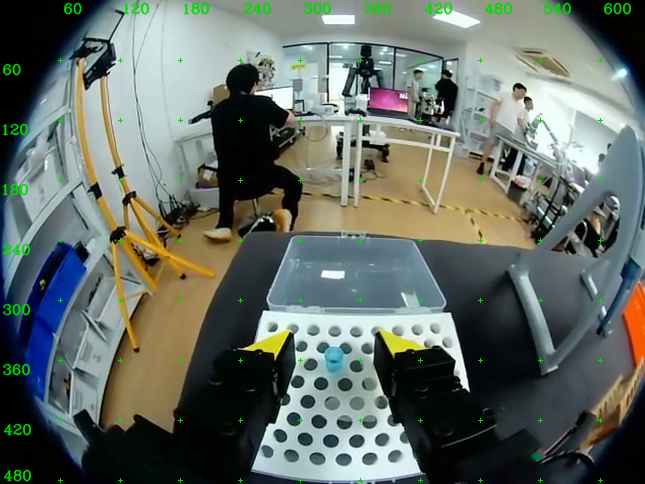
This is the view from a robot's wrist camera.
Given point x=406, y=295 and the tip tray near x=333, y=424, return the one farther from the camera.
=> Point x=406, y=295.
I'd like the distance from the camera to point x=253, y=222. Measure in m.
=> About 1.522 meters.
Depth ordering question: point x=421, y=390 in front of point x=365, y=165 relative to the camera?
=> Yep.
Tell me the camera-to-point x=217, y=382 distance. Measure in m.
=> About 0.066 meters.
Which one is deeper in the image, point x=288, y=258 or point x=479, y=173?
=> Point x=479, y=173.
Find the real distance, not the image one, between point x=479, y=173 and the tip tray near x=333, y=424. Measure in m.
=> About 3.683 meters.
